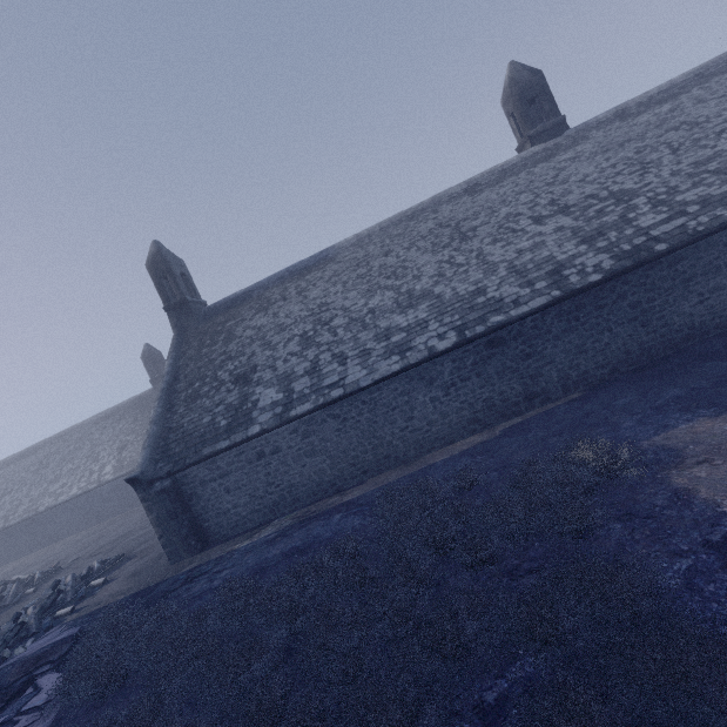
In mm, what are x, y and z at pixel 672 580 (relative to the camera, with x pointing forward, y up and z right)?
(4328, -2480, 3526)

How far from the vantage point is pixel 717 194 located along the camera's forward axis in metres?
11.6

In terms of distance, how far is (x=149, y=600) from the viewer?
1044cm

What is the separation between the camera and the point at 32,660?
29.9 ft

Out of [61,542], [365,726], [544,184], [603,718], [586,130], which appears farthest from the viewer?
[61,542]

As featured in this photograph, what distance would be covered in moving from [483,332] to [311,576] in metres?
8.04

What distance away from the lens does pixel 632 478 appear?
21.0 ft

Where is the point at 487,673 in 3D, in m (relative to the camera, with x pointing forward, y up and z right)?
(4.21, -3.46, 1.39)

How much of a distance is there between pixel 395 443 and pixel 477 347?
399cm

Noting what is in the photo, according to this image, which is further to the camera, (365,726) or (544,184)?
(544,184)

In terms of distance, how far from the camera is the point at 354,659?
487 centimetres

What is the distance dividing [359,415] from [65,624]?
35.4 feet

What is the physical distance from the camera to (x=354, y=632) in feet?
17.0

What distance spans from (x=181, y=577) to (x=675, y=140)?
22737mm

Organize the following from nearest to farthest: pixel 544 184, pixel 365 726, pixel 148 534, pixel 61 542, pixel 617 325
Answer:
pixel 365 726, pixel 617 325, pixel 544 184, pixel 148 534, pixel 61 542

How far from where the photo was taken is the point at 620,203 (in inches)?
507

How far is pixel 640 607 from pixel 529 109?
20.0 metres

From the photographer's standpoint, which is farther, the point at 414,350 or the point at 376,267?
the point at 376,267

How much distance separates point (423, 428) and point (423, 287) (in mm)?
5181

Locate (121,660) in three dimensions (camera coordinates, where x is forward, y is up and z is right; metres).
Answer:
(7.57, -6.01, -4.90)

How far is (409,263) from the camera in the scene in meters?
15.0

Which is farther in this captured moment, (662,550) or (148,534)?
(148,534)

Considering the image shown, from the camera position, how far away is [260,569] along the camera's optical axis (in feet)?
30.6
